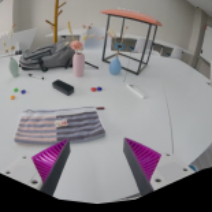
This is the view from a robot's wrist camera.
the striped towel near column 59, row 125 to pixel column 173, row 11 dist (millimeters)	3955
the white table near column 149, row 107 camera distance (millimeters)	629
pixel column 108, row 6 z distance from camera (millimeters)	2024
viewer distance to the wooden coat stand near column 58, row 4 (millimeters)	848
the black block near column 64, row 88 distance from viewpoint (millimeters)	595
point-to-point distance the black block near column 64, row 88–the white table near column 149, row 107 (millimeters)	467
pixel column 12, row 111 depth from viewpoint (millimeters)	447
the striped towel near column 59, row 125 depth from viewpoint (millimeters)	445
